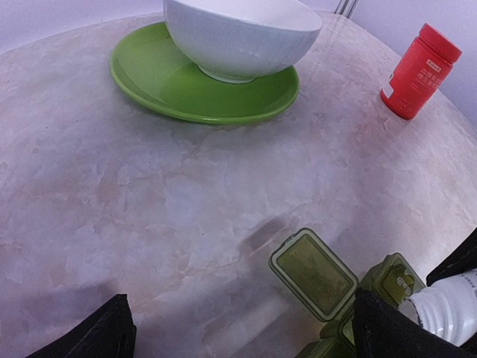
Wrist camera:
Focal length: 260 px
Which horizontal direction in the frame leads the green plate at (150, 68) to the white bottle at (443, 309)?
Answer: Right
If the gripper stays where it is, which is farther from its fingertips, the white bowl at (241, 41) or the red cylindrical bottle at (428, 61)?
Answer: The red cylindrical bottle
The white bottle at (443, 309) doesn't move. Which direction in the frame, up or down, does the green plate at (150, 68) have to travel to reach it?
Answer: Down
